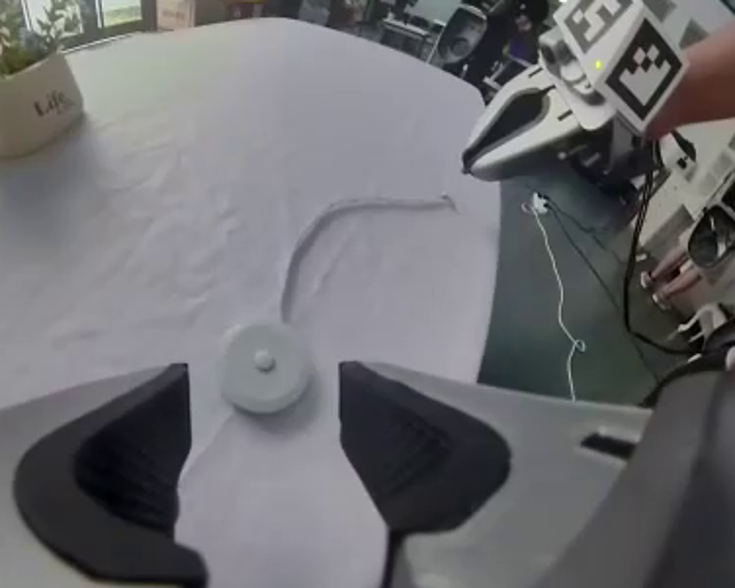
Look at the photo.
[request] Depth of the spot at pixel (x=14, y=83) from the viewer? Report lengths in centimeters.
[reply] Approx. 8.6 cm
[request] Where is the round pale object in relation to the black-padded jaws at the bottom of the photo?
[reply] It is on the white tablecloth, just ahead of the gap between the two jaws.
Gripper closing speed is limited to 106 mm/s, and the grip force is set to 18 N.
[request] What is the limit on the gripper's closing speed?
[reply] 106 mm/s
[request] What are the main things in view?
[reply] A table with a white cloth, a round pale object with a strap or cord, a potted plant, two grippers, and cables on the floor.
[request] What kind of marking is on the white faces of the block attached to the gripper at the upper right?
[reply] Black-and-white square marker patterns
